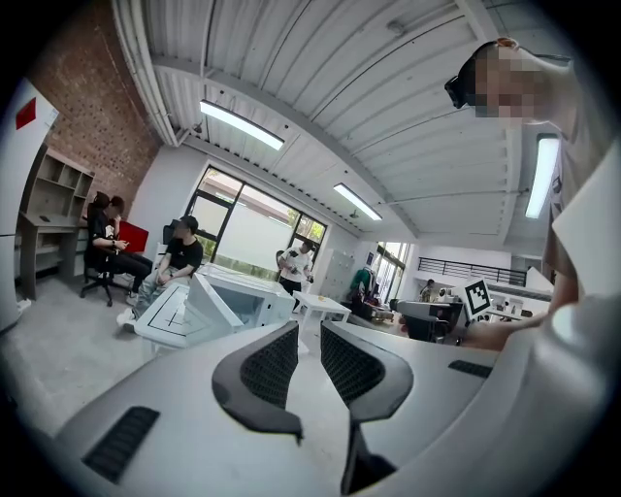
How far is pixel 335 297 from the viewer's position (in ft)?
13.437

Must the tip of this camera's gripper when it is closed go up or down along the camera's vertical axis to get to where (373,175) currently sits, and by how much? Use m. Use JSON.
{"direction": "up", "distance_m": 1.292}

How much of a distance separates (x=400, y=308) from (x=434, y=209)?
10.074 feet

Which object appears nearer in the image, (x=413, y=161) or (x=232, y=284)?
(x=232, y=284)

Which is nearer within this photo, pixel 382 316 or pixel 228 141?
pixel 228 141

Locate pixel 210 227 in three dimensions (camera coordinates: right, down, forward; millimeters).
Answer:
(-2364, -517, 3017)

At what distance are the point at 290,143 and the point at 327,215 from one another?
234.7 centimetres

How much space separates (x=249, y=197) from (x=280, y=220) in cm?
101.3

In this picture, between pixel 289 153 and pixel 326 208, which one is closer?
pixel 289 153

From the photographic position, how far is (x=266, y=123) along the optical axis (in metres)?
1.741

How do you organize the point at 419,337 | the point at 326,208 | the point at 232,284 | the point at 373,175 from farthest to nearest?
the point at 326,208
the point at 373,175
the point at 232,284
the point at 419,337

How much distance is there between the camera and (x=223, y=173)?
3.024m

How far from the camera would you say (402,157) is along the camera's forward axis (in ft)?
5.226

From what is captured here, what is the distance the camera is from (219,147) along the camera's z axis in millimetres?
2542

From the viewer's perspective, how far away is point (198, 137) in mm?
2264

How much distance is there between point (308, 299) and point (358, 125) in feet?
7.956

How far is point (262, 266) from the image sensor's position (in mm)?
3768

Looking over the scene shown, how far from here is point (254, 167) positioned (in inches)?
119.14

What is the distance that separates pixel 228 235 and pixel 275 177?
180.4cm

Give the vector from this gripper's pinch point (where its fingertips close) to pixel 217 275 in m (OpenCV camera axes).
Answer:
(-0.427, 0.062, 0.480)

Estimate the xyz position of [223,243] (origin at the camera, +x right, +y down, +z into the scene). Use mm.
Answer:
(-2095, -156, 3207)

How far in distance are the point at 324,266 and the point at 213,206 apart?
3190 mm

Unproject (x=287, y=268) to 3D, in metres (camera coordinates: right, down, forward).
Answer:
(-0.402, 0.322, 2.475)

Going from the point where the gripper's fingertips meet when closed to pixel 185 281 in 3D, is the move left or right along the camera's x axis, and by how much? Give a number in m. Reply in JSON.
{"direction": "left", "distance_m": 1.468}

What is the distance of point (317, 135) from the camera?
160.9 centimetres

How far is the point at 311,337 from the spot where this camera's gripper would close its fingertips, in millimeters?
2837

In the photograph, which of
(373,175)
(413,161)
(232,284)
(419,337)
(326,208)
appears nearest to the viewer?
(419,337)
